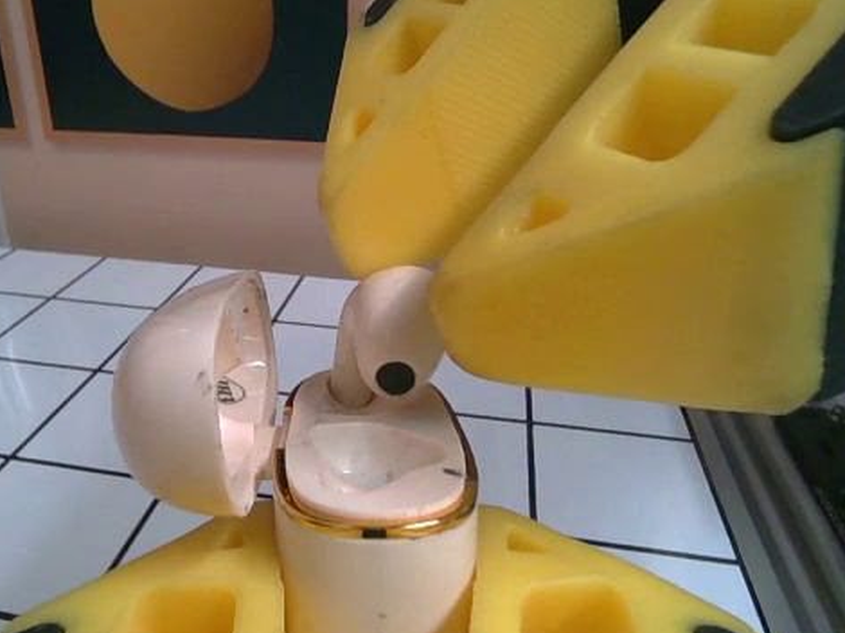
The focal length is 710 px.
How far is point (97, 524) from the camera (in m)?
0.37
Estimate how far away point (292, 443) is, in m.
0.08
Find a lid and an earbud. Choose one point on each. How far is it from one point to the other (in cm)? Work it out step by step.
Lid: at (196, 380), depth ≈ 6.7 cm
Earbud: at (387, 356), depth ≈ 8.4 cm
Gap in the image plane ≈ 1.9 cm
Depth gap = 8.4 - 6.7 = 1.7 cm
Distance = √(gap in the image plane² + depth gap²) = √(1.9² + 1.7²) = 2.5 cm
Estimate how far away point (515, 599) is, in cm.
6.8
